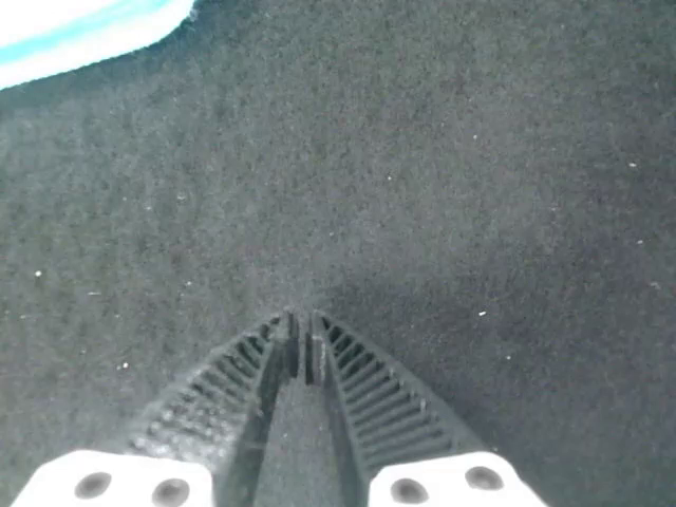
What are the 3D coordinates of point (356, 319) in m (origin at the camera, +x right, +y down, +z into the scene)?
(0.003, 0.019, 0.136)

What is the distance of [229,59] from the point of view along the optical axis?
14.6 cm

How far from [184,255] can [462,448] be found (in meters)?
0.095

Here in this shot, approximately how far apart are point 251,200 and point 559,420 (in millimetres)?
107

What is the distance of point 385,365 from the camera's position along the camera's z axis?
10.7cm

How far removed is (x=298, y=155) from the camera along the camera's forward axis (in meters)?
0.142

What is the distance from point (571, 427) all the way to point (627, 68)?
102 millimetres

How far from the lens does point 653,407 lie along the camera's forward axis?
130mm

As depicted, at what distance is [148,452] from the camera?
0.083 meters

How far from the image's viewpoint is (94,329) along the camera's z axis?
142 millimetres

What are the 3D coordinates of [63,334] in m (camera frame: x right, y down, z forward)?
(-0.084, 0.024, 0.143)

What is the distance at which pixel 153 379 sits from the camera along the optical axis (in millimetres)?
139

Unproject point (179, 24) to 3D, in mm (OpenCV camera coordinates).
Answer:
(-51, -71, 147)

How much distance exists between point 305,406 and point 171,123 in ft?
0.306

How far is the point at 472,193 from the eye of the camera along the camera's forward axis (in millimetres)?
137

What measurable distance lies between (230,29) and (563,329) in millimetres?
132

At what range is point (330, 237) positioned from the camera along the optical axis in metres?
0.139

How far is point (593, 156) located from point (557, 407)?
0.232 feet
